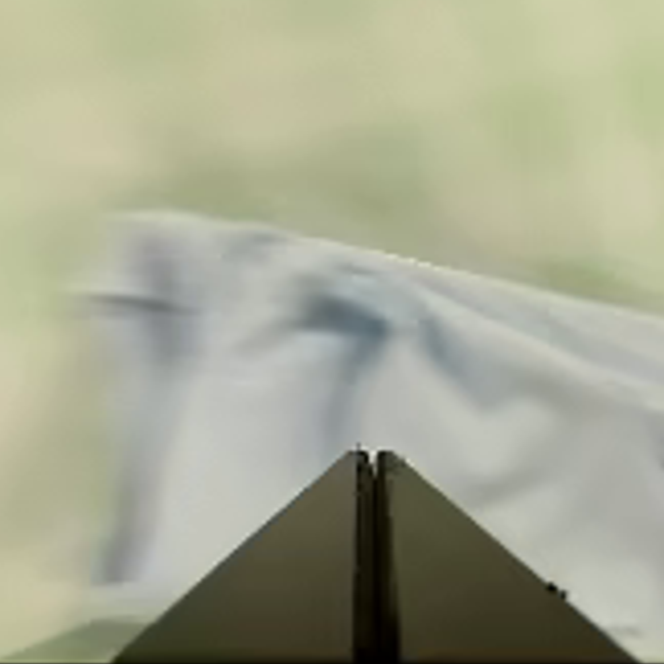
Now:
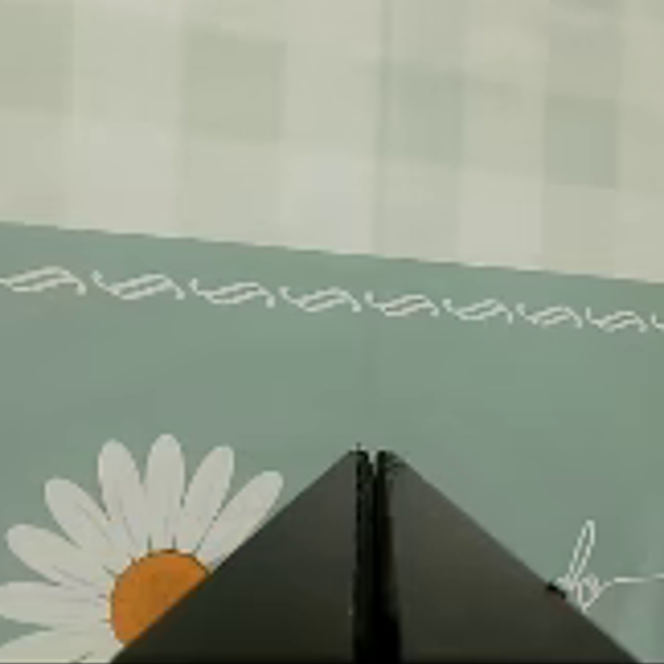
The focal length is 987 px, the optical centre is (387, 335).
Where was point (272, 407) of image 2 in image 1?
out of view
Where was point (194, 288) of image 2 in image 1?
out of view
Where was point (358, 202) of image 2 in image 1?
[32, 594]
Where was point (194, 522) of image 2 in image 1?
out of view
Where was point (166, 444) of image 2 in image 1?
out of view
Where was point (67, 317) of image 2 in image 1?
out of view
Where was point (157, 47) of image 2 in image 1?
out of view
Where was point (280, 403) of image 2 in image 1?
out of view
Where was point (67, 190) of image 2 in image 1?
out of view
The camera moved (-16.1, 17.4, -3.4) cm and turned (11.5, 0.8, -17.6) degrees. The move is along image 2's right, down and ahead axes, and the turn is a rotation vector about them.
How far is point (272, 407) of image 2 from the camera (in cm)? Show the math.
Match in image 1: out of view, so can't triangulate
Estimated depth ~ 36.6 cm
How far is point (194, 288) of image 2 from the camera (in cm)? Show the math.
Match in image 1: out of view, so can't triangulate
Estimated depth ~ 35.5 cm
